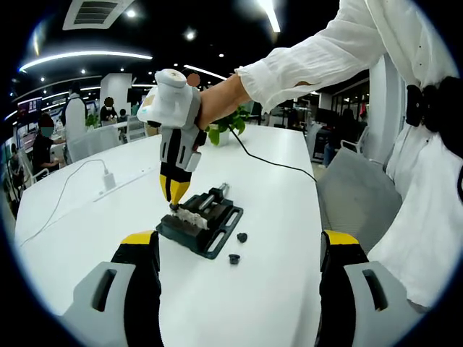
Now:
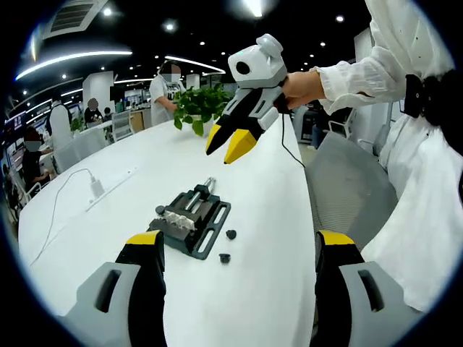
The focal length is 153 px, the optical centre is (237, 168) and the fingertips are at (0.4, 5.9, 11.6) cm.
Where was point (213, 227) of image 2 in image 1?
[225, 229]
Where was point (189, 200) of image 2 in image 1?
[203, 201]
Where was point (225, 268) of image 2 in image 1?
[234, 269]
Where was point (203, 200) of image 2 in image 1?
[216, 203]
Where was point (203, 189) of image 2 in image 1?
[218, 192]
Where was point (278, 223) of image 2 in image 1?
[289, 230]
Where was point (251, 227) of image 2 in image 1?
[262, 232]
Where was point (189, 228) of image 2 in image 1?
[201, 227]
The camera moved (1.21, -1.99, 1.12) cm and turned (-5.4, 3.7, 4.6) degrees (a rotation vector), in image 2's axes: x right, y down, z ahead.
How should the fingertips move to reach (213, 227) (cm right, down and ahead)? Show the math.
In image 1: (225, 229)
Lens distortion: small
Corrected for the turn = (225, 229) rotated by (5.4, -3.7, -4.6) degrees = (220, 214)
Shift in y = 214 - 227 = -13 px
Pixels from centre = 214 - 168 = 46 px
Depth = (focal length * move down - pixels from centre * move ahead) / shift = (153 * (-1.99) - 46 * 1.12) / (-13) = (-304.47 - 51.52) / (-13) = -355.99 / (-13) = 27.4 cm
Right of the camera: about -4.5 cm
Down from the camera: about 11.2 cm
Offset = (right, down, depth) - fingertips = (-4.5, 11.2, 27.4) - (0.4, 5.9, 11.6) = (-4.9, 5.3, 15.8) cm
Would the fingertips close on that exact spot? no
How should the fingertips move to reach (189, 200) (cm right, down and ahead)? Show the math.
In image 1: (203, 201)
Lens distortion: too large to triangulate
Depth by eye: about 30.3 cm
Right of the camera: about -9.9 cm
Down from the camera: about 6.7 cm
Offset = (right, down, depth) - fingertips = (-9.9, 6.7, 30.3) - (0.4, 5.9, 11.6) = (-10.3, 0.8, 18.7) cm
Would the fingertips close on that exact spot? no
